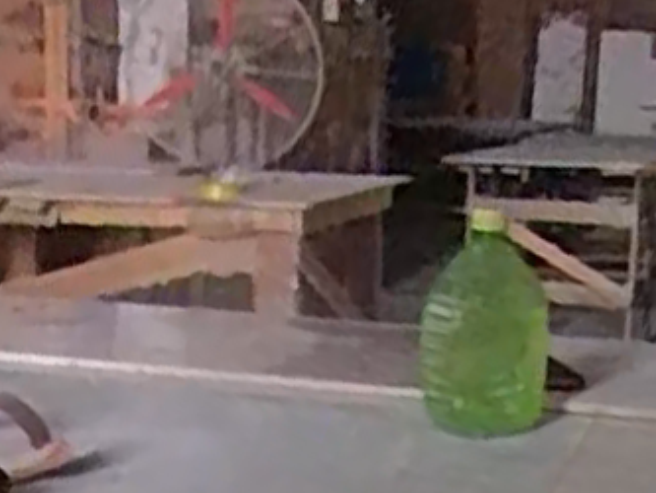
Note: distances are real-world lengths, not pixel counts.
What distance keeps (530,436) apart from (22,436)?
40.9cm

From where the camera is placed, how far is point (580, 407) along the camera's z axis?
3.992 ft

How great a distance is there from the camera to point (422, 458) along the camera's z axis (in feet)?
3.53

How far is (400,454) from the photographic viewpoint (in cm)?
108.6

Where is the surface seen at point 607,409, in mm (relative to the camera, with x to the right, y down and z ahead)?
(253, 147, 1220)

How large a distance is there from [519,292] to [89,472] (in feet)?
1.31

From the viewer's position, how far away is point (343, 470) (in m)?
1.05

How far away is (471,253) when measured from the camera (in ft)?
3.71

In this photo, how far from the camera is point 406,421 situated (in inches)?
45.98

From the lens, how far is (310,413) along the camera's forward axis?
4.055 feet

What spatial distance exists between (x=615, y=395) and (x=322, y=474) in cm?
34.5

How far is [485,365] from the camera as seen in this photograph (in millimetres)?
1141

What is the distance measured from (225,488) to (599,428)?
1.113ft

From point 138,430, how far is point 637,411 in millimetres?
444

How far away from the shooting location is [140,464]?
1.03 metres

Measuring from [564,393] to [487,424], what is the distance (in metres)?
0.12

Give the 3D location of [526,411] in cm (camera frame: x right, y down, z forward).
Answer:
(17.0, 14.1, 115.5)

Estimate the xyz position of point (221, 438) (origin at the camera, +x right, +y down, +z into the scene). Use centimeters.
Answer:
(-8.6, 15.6, 110.9)
